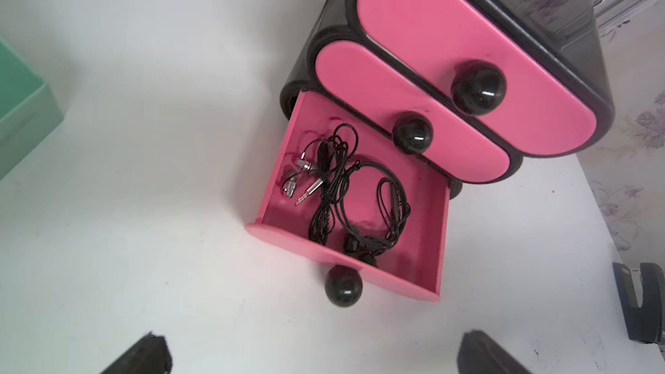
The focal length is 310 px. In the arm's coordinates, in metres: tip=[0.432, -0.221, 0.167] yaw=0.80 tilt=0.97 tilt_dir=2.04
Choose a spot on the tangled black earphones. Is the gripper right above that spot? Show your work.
Tangled black earphones: at (340, 190)
Where the gripper would land: (221, 332)
Gap right in the image ≈ 0.084 m
Gap up in the image ≈ 0.106 m
Image right, in the arm's axes = (cos(yaw), sin(yaw)) = (cos(0.80), sin(0.80)) = (0.697, 0.717)
Image up, in the arm's axes = (-sin(yaw), cos(yaw)) = (-0.717, 0.697)
Move = gap right × image right + gap up × image up = 0.084 × (0.697, 0.717) + 0.106 × (-0.717, 0.697) = (-0.017, 0.134) m
Goal = tip + move = (0.432, -0.221) + (-0.017, 0.134) = (0.415, -0.087) m
Distance to move = √((-0.017)² + 0.134²) = 0.135 m
Lined up (within 0.02 m)? 0.135 ≥ 0.02, so no
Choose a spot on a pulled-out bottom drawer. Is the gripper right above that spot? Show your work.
Pulled-out bottom drawer: at (426, 209)
Where the gripper would land: (221, 332)
Gap right in the image ≈ 0.191 m
Gap up in the image ≈ 0.108 m
Image right, in the arm's axes = (cos(yaw), sin(yaw)) = (cos(0.80), sin(0.80)) = (0.697, 0.717)
Image up, in the arm's axes = (-sin(yaw), cos(yaw)) = (-0.717, 0.697)
Move = gap right × image right + gap up × image up = 0.191 × (0.697, 0.717) + 0.108 × (-0.717, 0.697) = (0.056, 0.212) m
Goal = tip + move = (0.432, -0.221) + (0.056, 0.212) = (0.488, -0.009) m
Distance to move = √(0.056² + 0.212²) = 0.219 m
Lined up (within 0.02 m)? 0.219 ≥ 0.02, so no
